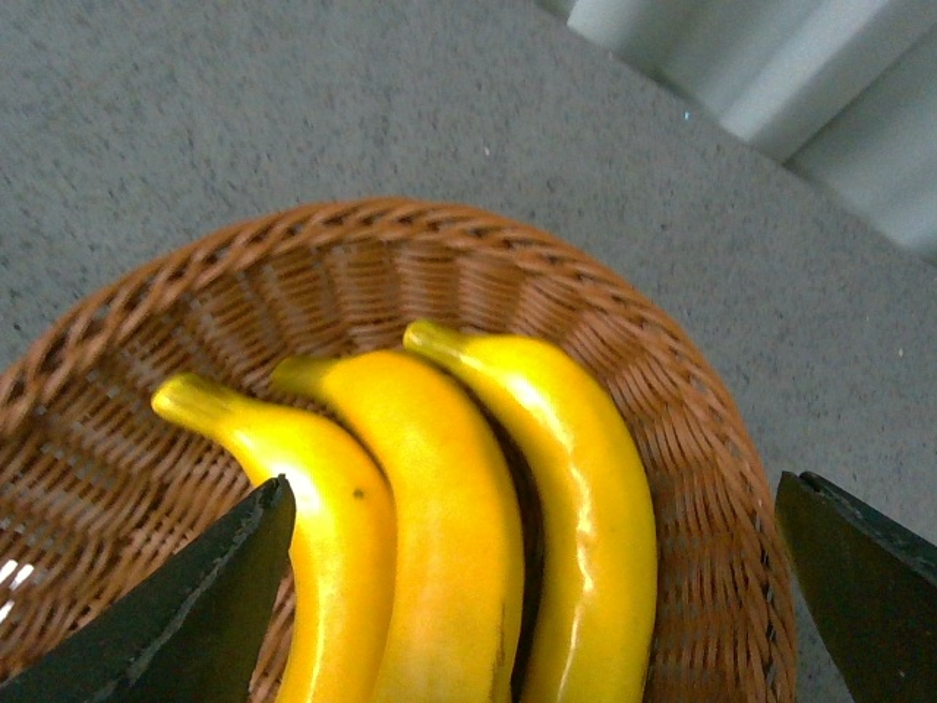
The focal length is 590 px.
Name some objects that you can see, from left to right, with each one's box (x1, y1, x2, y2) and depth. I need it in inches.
- brown wicker basket: [0, 199, 796, 702], 7.6 in
- yellow banana: [152, 373, 395, 703], 6.9 in
- yellow banana: [271, 350, 524, 703], 6.3 in
- yellow banana: [404, 321, 657, 703], 7.6 in

